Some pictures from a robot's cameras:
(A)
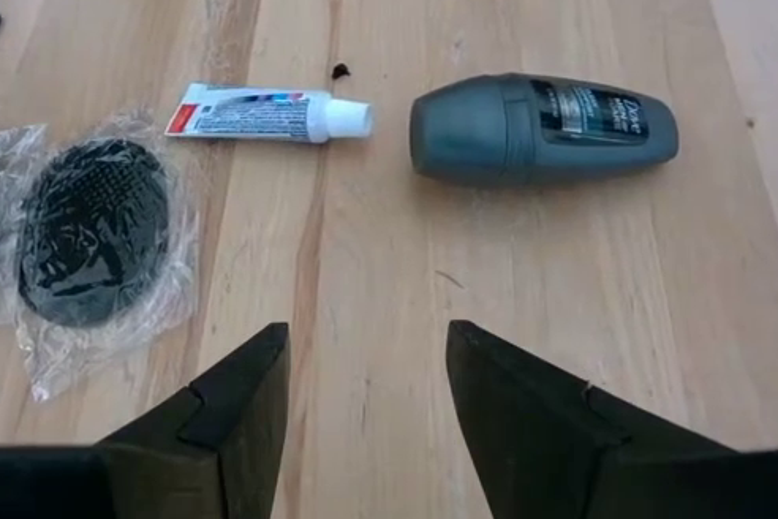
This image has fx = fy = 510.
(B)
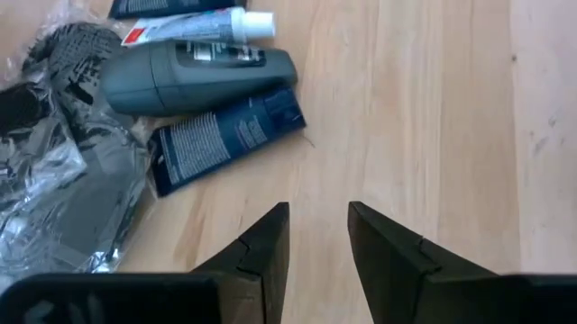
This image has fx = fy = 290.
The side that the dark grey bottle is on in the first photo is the right.
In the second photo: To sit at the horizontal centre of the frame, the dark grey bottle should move right.
